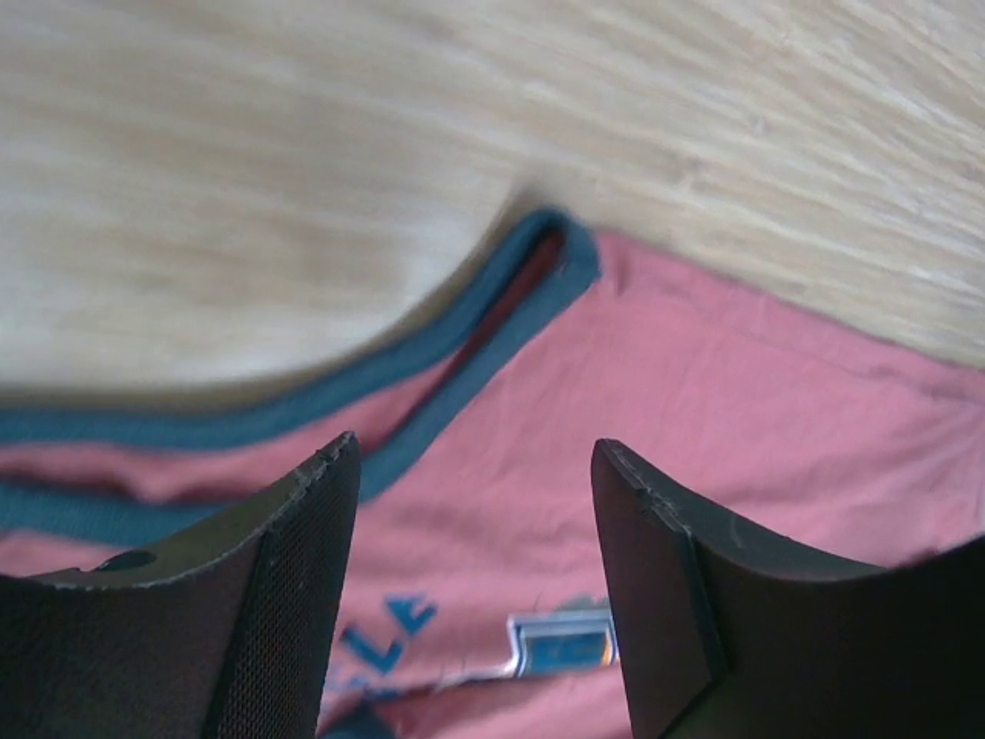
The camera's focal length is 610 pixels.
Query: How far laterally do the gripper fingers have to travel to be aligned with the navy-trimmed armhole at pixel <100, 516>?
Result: Left 11.1 cm.
